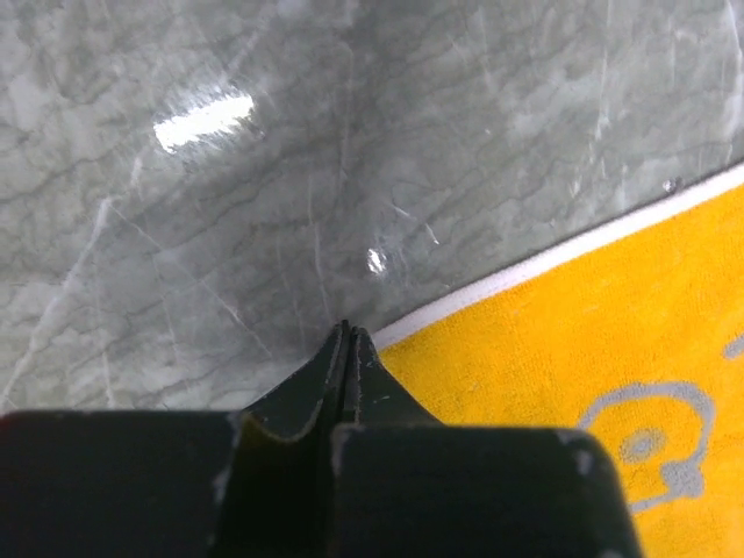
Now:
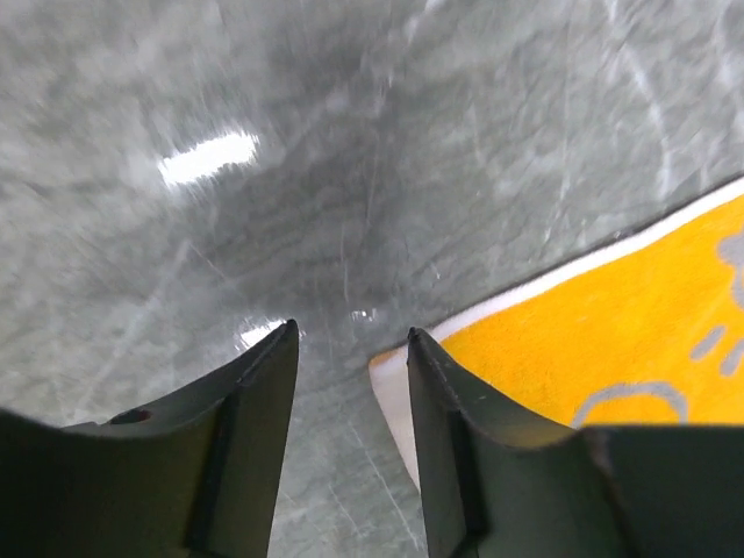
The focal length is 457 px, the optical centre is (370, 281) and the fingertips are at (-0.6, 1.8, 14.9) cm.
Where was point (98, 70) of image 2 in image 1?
out of view
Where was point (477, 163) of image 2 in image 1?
[486, 90]
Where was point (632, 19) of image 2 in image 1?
out of view
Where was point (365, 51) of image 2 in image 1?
out of view
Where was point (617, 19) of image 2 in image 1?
out of view
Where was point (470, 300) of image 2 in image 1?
[476, 272]
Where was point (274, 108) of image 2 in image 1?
[207, 16]
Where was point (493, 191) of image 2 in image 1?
[507, 128]
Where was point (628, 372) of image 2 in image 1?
[646, 371]
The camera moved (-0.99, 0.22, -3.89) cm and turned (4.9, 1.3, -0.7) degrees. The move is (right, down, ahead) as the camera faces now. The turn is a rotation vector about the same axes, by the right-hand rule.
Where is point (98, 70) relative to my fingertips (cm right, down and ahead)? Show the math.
In image 1: out of view, so can't triangulate
Estimated depth ≈ 14.3 cm
Right of the camera ≈ -8.7 cm
Down from the camera ≈ -6.7 cm
Offset = (right, down, depth) - fingertips = (-8.7, -6.7, 14.3) - (-0.6, 1.8, 14.9) = (-8.1, -8.5, -0.6) cm
Between the fingers? no
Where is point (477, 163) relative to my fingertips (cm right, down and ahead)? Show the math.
In image 1: (486, 90)
Lens distortion: small
With the camera's turn undone = (486, 90) rotated by (-4.9, -1.3, 0.7) degrees = (474, 137)
Disparity in y = 137 - 163 = -26 px
Pixels from centre = 137 - 281 = -144 px
Depth = (focal length * move down - pixels from centre * move ahead) / disparity = (457 * 0.22 - (-144) * (-3.89)) / (-26) = (100.54 - 560.16) / (-26) = -459.62 / (-26) = 17.7 cm
Right of the camera = (x - centre x) * depth / focal length = (477 - 370) * 17.7 / 457 = 4.1 cm
Down from the camera = (y - centre y) * depth / focal length = (163 - 281) * 17.7 / 457 = -4.6 cm
Offset = (right, down, depth) - fingertips = (4.1, -4.6, 17.7) - (-0.6, 1.8, 14.9) = (4.7, -6.4, 2.8) cm
Between the fingers? no
